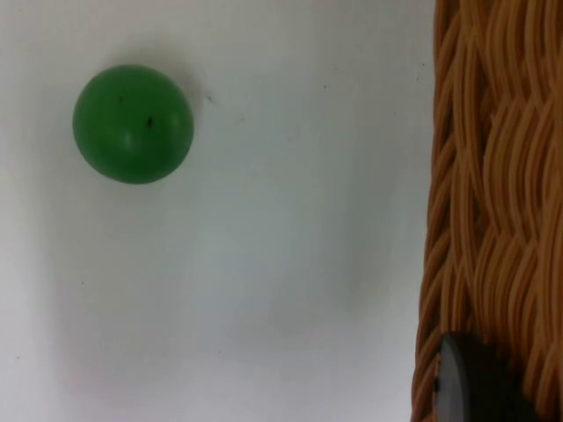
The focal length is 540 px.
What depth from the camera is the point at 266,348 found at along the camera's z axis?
279 mm

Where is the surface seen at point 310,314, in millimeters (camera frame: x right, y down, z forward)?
(14, 50, 289)

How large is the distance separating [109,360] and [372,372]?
0.507 ft

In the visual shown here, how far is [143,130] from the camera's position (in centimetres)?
19.3

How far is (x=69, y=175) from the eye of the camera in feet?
0.71

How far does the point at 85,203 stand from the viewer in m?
0.22

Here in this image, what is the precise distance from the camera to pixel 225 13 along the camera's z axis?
0.24 metres

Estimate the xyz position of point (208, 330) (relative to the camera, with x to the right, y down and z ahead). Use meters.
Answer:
(-0.037, 0.053, 0.259)

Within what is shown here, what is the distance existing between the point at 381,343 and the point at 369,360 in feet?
0.04

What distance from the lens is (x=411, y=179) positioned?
1.015ft

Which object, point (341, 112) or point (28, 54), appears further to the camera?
point (341, 112)

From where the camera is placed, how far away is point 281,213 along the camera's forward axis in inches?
10.62

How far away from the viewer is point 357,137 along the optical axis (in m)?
0.28

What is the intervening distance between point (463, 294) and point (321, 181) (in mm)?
168

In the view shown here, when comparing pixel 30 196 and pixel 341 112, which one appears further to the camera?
pixel 341 112

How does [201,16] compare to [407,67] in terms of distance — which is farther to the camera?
[407,67]

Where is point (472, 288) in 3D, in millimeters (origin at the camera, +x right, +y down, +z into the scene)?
(39, 14, 111)

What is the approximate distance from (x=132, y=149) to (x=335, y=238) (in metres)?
0.13

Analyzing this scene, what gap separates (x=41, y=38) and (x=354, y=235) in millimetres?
175

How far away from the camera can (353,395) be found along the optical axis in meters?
0.31

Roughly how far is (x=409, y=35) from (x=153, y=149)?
16.6cm
